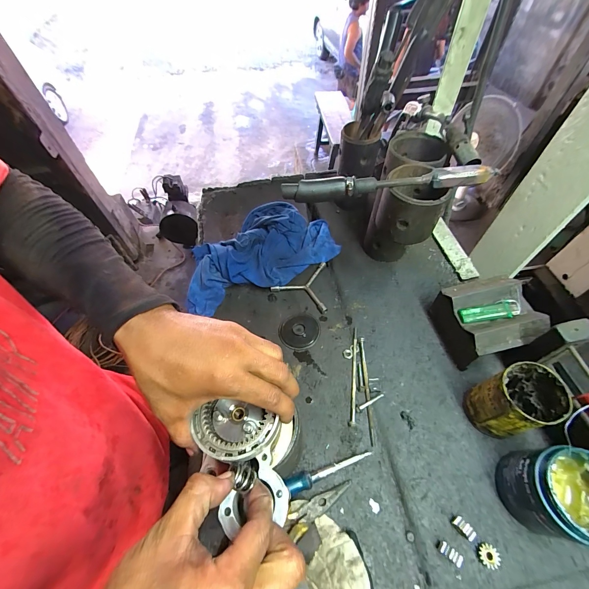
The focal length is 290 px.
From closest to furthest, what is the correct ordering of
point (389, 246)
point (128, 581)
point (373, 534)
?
1. point (128, 581)
2. point (373, 534)
3. point (389, 246)

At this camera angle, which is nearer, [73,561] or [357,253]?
[73,561]

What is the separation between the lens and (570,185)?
0.51m

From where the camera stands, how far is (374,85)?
1.470 ft

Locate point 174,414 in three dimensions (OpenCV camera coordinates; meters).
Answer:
(-0.100, 0.099, 0.239)

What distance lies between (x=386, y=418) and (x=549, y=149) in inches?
22.19

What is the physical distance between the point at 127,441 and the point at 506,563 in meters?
0.51

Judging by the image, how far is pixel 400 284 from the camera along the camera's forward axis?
1.899 ft

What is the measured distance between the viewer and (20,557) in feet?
0.74

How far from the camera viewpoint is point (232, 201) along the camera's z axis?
77.5 centimetres

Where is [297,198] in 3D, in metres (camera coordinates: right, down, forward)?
(0.004, -0.132, 0.396)

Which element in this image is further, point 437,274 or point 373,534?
point 437,274

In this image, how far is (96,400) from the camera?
342mm

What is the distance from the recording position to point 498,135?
1.61m

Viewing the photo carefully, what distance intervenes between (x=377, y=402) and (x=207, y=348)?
32.7 cm

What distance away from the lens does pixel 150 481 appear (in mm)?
440

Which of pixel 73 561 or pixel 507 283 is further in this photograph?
pixel 507 283

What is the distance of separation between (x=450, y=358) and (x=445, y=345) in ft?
0.07

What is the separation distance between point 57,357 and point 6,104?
4.161ft

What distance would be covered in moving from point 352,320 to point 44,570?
1.559 ft

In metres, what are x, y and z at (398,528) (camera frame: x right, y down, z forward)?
(0.135, 0.305, 0.375)

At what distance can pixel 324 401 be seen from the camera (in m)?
0.46

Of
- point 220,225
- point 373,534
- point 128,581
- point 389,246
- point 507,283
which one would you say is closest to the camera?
point 128,581
